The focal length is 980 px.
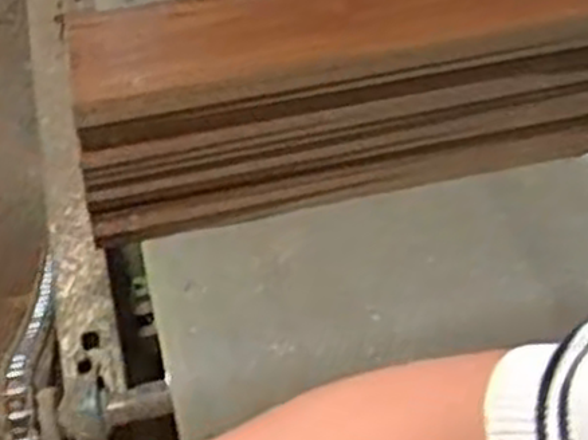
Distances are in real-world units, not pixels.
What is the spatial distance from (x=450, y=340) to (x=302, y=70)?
0.23 metres

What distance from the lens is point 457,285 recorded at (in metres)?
0.79

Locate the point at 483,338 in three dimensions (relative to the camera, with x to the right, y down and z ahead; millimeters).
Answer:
(145, 90, 766)

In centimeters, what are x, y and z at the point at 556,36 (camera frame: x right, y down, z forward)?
(20.8, -14.6, 78.0)

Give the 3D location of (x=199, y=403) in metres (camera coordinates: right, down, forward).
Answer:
(-0.067, 0.129, 0.703)

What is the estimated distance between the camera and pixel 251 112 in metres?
0.75

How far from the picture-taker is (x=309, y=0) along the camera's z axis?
792 mm

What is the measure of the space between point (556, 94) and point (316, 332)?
29.0 centimetres

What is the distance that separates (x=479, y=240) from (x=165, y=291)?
0.861ft

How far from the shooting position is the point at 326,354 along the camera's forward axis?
0.74 m

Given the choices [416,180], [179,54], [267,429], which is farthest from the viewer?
[416,180]

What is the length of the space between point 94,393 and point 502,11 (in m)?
0.44

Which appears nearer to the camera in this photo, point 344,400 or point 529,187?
point 344,400

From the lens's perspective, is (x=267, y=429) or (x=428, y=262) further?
(x=428, y=262)

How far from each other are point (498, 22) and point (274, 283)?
0.27 m

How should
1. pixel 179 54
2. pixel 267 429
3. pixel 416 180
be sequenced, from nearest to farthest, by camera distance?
pixel 267 429 → pixel 179 54 → pixel 416 180

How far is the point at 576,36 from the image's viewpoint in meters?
0.79

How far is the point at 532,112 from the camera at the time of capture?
84.0 centimetres

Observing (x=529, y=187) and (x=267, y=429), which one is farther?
(x=529, y=187)

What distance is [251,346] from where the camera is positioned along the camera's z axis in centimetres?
74.1

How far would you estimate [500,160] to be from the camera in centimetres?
87.2

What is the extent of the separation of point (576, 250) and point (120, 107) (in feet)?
1.26

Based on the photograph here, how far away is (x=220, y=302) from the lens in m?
0.77
